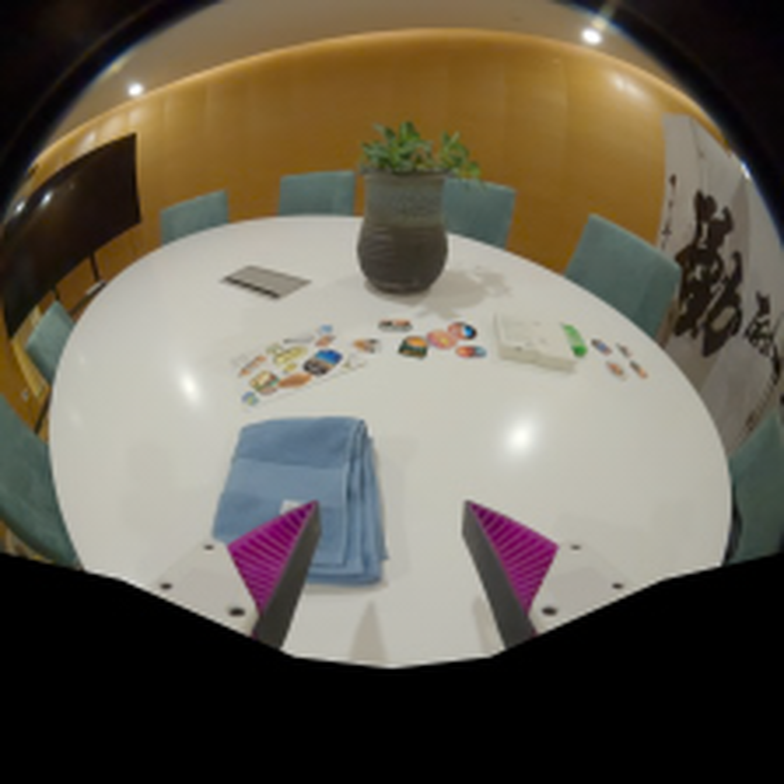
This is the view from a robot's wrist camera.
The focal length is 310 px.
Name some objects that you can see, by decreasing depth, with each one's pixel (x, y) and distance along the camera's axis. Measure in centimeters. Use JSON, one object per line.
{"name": "teal chair", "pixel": [313, 190], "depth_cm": 144.1}
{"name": "teal chair", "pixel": [208, 211], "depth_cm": 139.4}
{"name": "teal chair", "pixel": [484, 211], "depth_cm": 124.2}
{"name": "teal chair", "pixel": [614, 264], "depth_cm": 91.8}
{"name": "gray notebook", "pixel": [260, 281], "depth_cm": 72.7}
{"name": "small round sticker", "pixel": [460, 330], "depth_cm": 57.5}
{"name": "dark ceramic vase", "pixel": [404, 239], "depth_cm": 55.5}
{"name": "small round sticker", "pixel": [442, 341], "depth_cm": 54.7}
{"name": "white box", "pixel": [533, 341], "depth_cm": 51.4}
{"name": "sticker sheet", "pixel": [295, 362], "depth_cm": 49.6}
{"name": "green plant", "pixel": [404, 148], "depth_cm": 41.6}
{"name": "blue folded cloth", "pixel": [278, 467], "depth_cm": 30.5}

